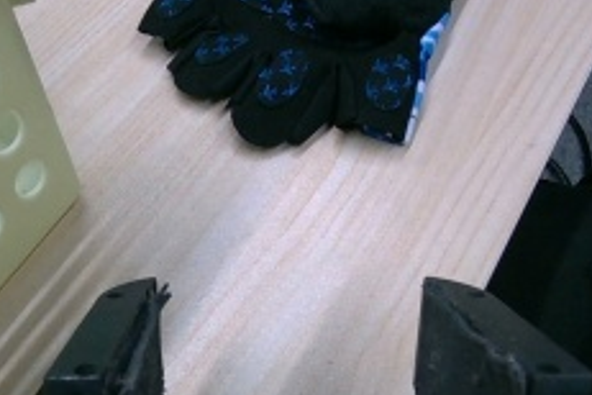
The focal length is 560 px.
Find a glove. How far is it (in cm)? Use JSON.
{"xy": [303, 78], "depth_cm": 15.4}
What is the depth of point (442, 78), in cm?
16.7
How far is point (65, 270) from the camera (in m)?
0.142
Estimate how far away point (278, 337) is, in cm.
13.2
